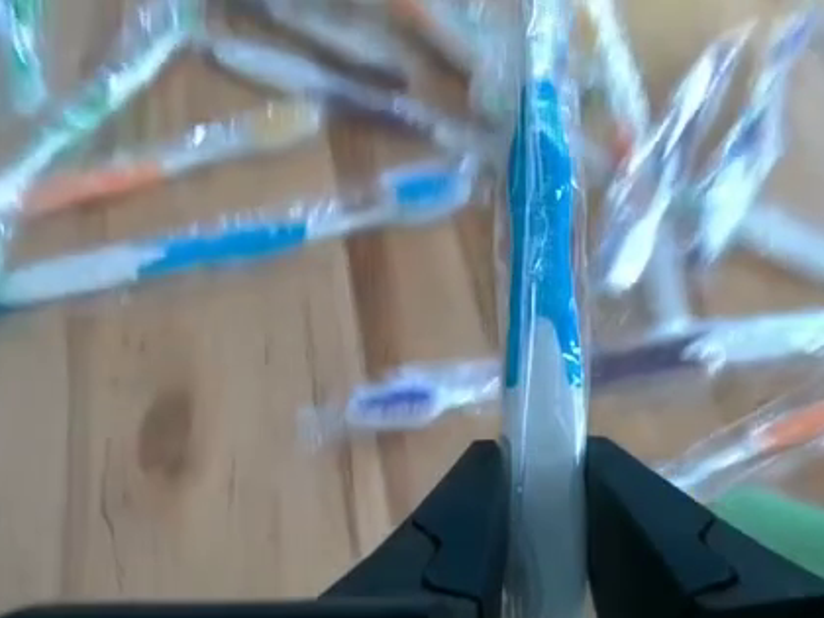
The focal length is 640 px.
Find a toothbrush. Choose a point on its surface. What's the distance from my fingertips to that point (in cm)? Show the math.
Where the fingertips would meet: pixel (550, 460), depth ≈ 10.9 cm
Toothbrush: pixel (275, 126), depth ≈ 26.4 cm
Ahead = object depth − fingertip depth = 26.4 − 10.9 = 15.5 cm
Right of the fingertips ≈ -10.0 cm
Down from the fingertips ≈ -11.2 cm
Straight-line distance = √(ahead² + right² + down²) = √(15.5² + (-10.0)² + (-11.2)²) = 21.6 cm
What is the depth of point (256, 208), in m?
0.246
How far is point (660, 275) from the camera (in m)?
0.226
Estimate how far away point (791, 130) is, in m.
0.297
